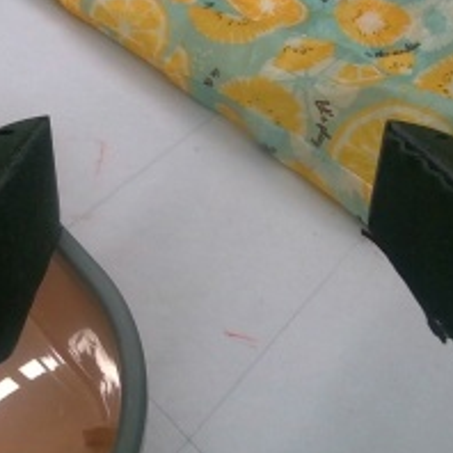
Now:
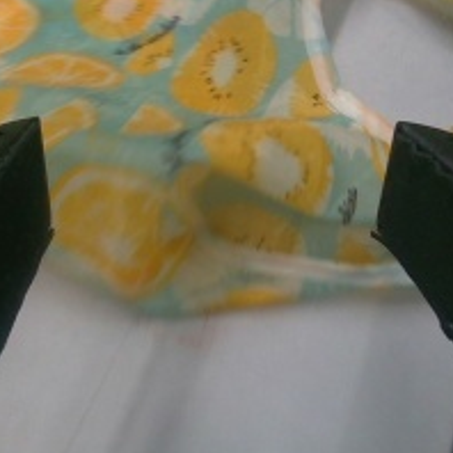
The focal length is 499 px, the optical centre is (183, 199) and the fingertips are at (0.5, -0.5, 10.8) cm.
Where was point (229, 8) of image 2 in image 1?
out of view
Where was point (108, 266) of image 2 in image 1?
[369, 186]
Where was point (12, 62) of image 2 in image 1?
[301, 33]
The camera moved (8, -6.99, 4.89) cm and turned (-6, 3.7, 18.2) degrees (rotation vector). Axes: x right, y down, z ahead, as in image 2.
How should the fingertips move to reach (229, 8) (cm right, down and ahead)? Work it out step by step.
Match in image 1: out of view, so can't triangulate
Depth ≈ 22.6 cm
Right of the camera = (x - centre x) * depth / focal length = (229 - 183) * 22.6 / 499 = 2.1 cm
Down from the camera = (y - centre y) * depth / focal length = (8 - 199) * 22.6 / 499 = -8.7 cm
From the fingertips = (right, down, depth) - fingertips = (2.1, -8.7, 22.6) - (0.5, -0.5, 10.8) = (1.6, -8.2, 11.8) cm
If I closed now, would that point be between the fingertips? no
